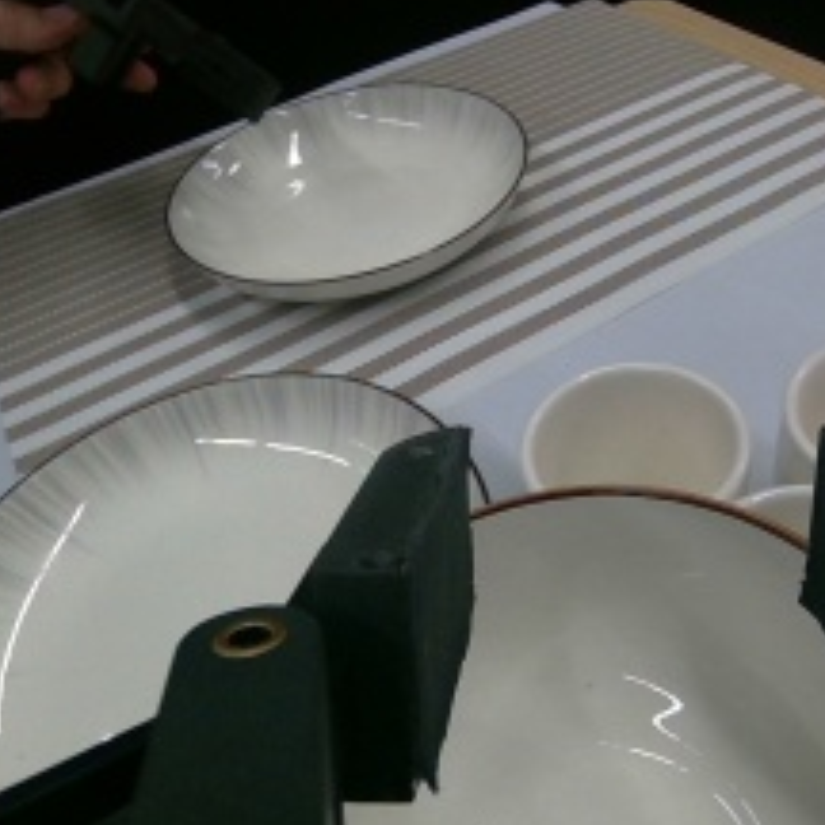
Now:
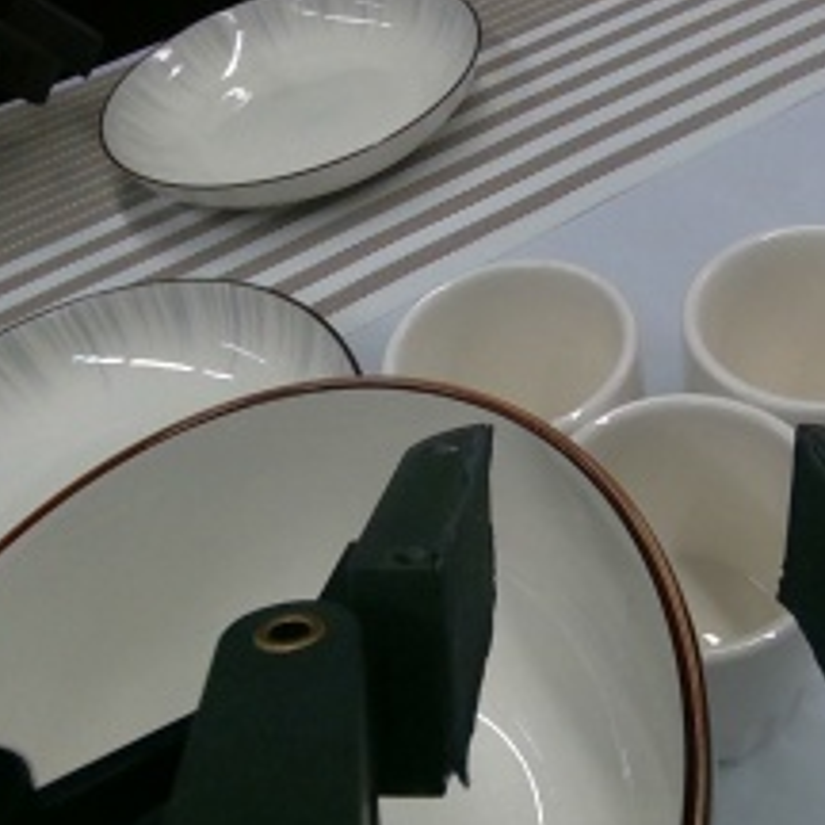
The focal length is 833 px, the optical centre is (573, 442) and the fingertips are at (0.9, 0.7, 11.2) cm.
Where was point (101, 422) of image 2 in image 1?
[204, 512]
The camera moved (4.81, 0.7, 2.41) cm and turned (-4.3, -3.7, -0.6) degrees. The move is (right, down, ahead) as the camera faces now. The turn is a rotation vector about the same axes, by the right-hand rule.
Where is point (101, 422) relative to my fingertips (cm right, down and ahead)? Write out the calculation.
Match in image 1: (204, 512)
Lens distortion: small
With the camera's turn undone = (204, 512) rotated by (4.3, 3.7, 0.6) degrees = (267, 445)
Disparity in x = 267 - 101 = 166 px
Pixels from centre = 267 - 573 = -306 px
Depth = (focal length · move right - pixels from centre · move ahead) / disparity = (833 · 4.81 - (-306) · 2.41) / 166 = (4006.73 - (-737.46)) / 166 = 4744.19 / 166 = 28.6 cm
Right of the camera ≈ -16.4 cm
Down from the camera ≈ -0.7 cm
From the fingertips = (right, down, depth) - fingertips = (-16.4, -0.7, 28.6) - (0.9, 0.7, 11.2) = (-17.3, -1.4, 17.4) cm
Would closing now pinch that exact spot? no
